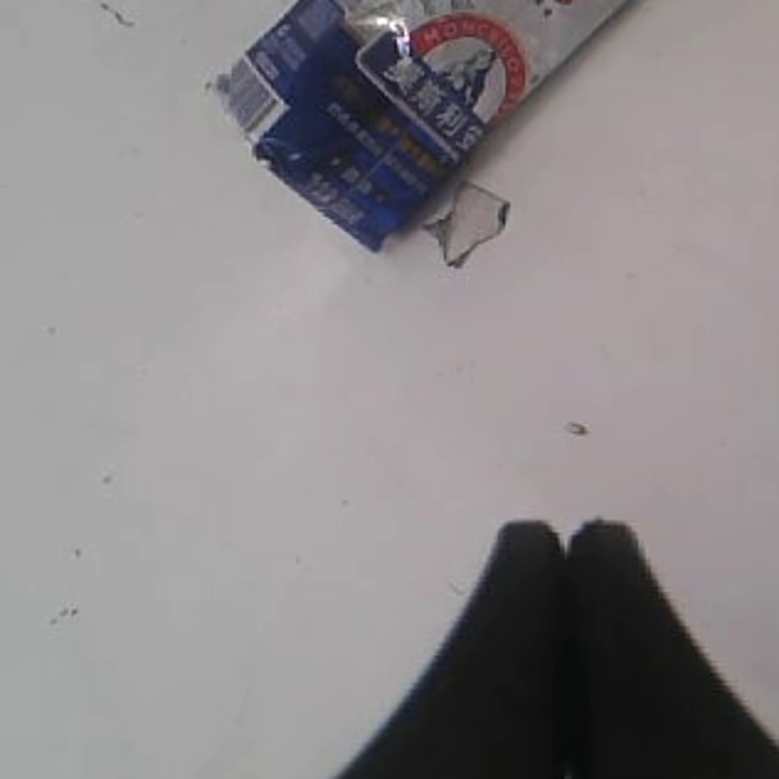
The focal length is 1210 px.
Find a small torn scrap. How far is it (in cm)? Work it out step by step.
Pixel: (479, 218)
Edges: (441, 253), (494, 194)
Size in pixels = √((494 - 441)² + (253 - 194)²) = 79 px
Actual size ≈ 2.0 cm
Depth = focal length · actual size / size in pixels = 1210 · 2.0 / 79 = 30.6 cm
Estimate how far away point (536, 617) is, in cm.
9.5
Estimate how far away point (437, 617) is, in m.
0.254
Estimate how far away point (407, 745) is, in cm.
7.8
